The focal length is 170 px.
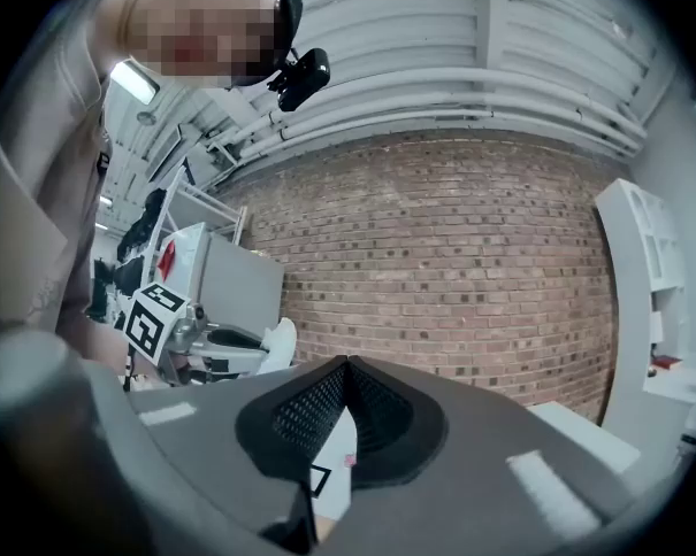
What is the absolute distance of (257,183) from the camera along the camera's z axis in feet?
4.61

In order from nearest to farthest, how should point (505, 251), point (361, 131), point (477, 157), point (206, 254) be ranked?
point (206, 254), point (505, 251), point (477, 157), point (361, 131)

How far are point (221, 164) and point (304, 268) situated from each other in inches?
59.41

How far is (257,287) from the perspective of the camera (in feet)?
2.59

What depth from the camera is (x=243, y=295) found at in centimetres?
70.8

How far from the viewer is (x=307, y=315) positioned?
0.97m

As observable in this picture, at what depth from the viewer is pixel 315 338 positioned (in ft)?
3.06

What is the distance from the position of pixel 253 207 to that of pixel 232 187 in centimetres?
60.8

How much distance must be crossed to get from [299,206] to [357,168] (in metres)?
0.47

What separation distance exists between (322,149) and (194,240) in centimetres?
119.4

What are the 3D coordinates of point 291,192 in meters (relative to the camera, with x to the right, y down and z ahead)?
(-0.430, -0.649, 1.210)

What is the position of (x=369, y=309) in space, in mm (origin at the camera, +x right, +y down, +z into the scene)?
(110, 160, 866)

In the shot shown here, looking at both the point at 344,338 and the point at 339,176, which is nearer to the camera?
the point at 344,338

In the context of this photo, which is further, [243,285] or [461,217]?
[461,217]

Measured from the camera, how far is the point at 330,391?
0.09 metres

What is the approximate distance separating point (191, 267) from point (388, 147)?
129.6 centimetres

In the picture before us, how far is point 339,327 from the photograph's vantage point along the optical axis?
899 millimetres

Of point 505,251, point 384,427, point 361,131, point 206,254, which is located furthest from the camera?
point 361,131

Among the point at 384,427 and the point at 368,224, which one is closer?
the point at 384,427

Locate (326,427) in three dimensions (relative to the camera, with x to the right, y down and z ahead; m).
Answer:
(-0.013, 0.089, 0.084)

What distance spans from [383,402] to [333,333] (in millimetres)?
871

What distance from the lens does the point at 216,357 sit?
193 mm

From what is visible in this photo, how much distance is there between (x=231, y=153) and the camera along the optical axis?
1.22 meters
